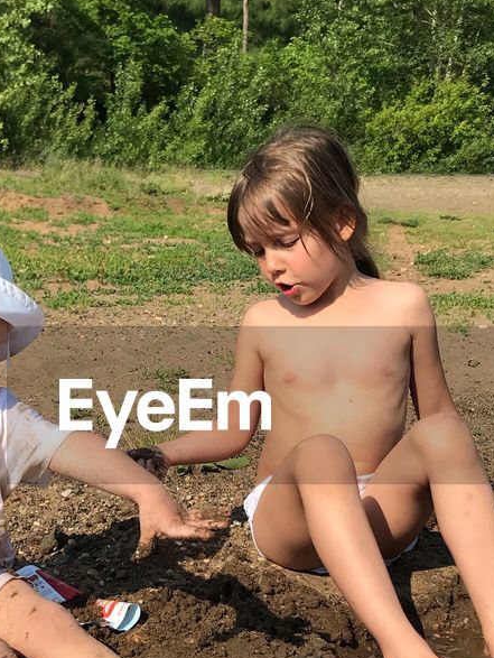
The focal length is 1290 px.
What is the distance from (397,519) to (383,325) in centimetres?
53

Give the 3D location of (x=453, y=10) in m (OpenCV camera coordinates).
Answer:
(5.33, -8.24, 34.53)

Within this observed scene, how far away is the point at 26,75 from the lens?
21.2 m

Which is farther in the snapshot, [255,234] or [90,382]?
[90,382]

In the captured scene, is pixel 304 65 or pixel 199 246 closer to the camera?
pixel 199 246

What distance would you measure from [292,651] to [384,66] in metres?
32.0

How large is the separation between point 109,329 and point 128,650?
14.0 feet

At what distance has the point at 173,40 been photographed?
126ft

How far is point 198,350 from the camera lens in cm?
692

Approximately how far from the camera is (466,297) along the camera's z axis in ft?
28.6

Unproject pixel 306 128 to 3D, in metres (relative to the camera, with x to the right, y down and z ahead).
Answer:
(0.16, -0.56, 3.67)

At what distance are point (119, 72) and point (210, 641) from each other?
93.2 feet

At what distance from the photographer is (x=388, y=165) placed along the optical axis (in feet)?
102

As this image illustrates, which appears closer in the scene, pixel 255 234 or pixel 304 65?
pixel 255 234

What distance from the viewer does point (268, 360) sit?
367 cm

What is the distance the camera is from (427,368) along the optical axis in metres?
3.57

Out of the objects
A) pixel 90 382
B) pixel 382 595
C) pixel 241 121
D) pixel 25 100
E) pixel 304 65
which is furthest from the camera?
pixel 304 65

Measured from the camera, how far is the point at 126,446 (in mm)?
5164

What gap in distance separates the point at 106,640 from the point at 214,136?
88.3ft

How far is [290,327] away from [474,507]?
713mm

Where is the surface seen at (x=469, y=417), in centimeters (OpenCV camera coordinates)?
(96, 38, 562)

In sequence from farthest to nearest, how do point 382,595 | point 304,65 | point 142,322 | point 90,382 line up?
point 304,65 > point 142,322 > point 90,382 > point 382,595

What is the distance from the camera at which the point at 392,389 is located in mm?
3584
